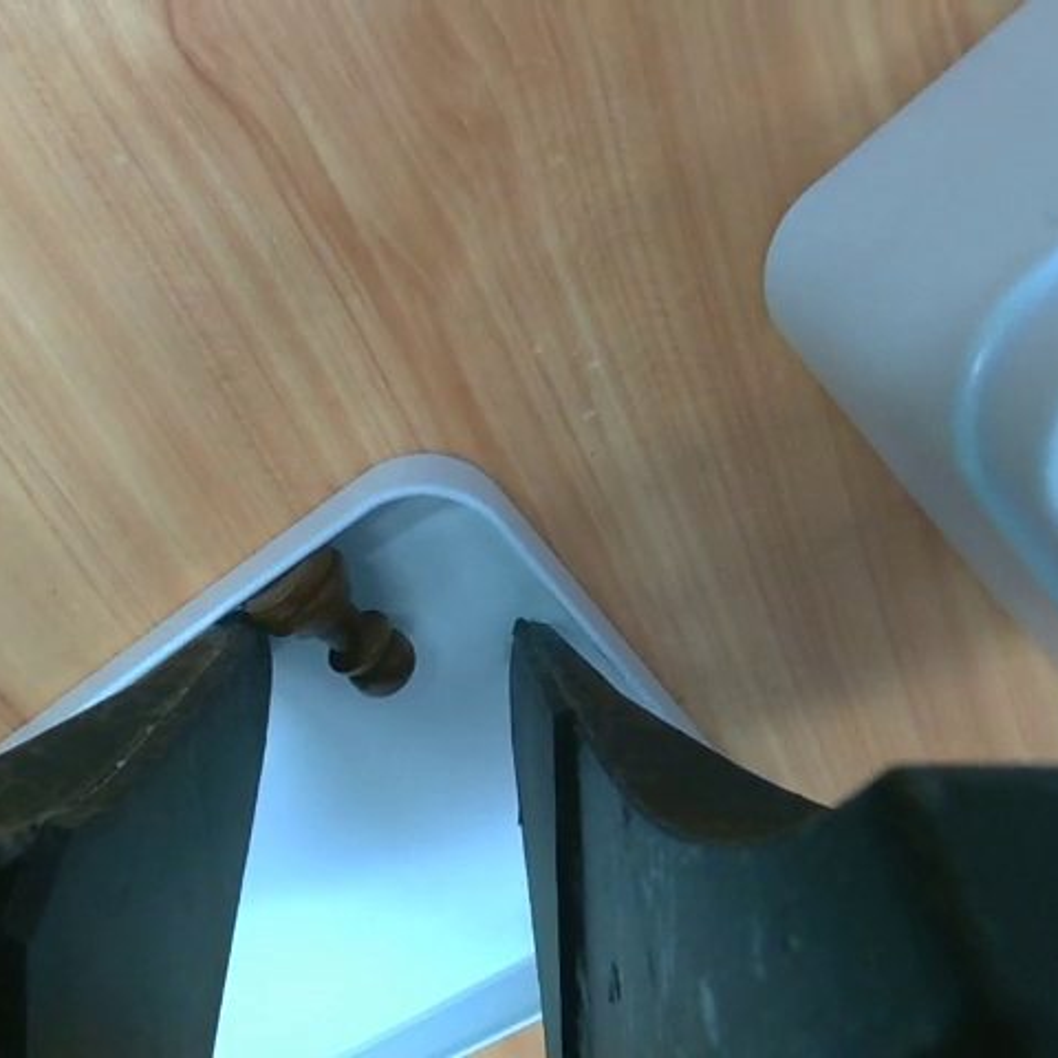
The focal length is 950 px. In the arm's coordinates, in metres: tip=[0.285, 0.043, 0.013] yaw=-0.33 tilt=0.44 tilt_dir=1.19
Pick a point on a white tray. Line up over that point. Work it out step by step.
White tray: at (382, 948)
Where the gripper would land: (384, 638)
Gap right in the image: about -0.003 m
Gap up in the image: about -0.072 m
Image right, in the arm's axes = (cos(yaw), sin(yaw)) = (cos(-0.33), sin(-0.33)) = (0.946, -0.324)
Image up, in the arm's axes = (-sin(yaw), cos(yaw)) = (0.324, 0.946)
Move = gap right * image right + gap up * image up = -0.003 * (0.946, -0.324) + (-0.072) * (0.324, 0.946) = (-0.026, -0.067) m
Goal = tip + move = (0.285, 0.043) + (-0.026, -0.067) = (0.259, -0.024) m
Length of the move = sqrt((-0.026)^2 + (-0.067)^2) = 0.072 m
Lined up to begin with (within 0.02 m)? 0.072 >= 0.02, so no
